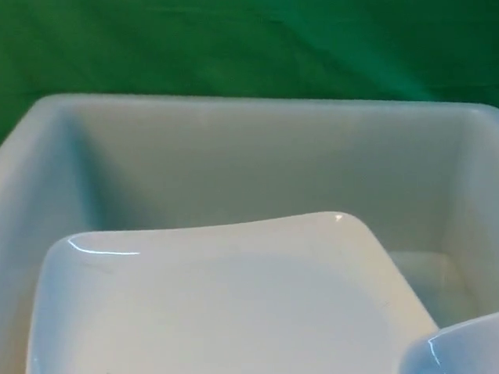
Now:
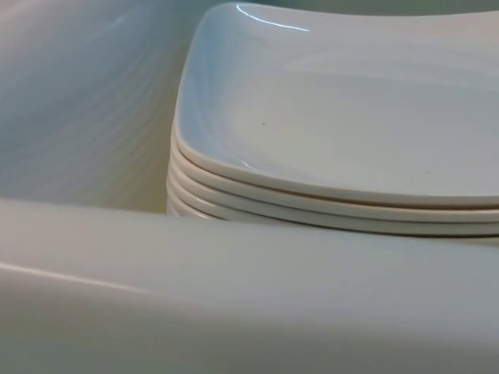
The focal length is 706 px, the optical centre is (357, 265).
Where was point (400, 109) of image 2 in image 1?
[228, 335]
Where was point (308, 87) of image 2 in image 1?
[145, 319]
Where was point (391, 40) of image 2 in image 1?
[218, 254]
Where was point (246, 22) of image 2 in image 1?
[84, 255]
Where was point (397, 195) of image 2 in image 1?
out of view
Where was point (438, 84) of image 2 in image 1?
[261, 299]
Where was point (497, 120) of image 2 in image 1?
[311, 337]
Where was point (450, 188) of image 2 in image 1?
out of view
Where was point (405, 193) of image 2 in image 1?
out of view
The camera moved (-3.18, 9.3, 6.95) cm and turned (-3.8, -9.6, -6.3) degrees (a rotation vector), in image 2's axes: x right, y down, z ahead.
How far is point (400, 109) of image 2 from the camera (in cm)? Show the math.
Same point in image 1: (228, 335)
Lens distortion: small
Corrected for the turn = (228, 335) rotated by (3.8, 9.6, 6.3) degrees = (344, 279)
Shift in y = 279 - 109 = 170 px
Pixels from centre = 279 - 265 = 14 px
Depth = (focal length × move down - pixels from centre × move ahead) / shift = (706 × 9.3 - 14 × 6.95) / 170 = (6565.8 - 97.3) / 170 = 6468.5 / 170 = 38.0 cm
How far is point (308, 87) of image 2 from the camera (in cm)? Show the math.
Same point in image 1: (145, 319)
Lens distortion: small
Corrected for the turn = (145, 319) rotated by (3.8, 9.6, 6.3) degrees = (267, 255)
Shift in y = 255 - 87 = 168 px
Pixels from centre = 255 - 265 = -10 px
Depth = (focal length × move down - pixels from centre × move ahead) / shift = (706 × 9.3 - (-10) × 6.95) / 168 = (6565.8 - (-69.5)) / 168 = 6635.3 / 168 = 39.5 cm
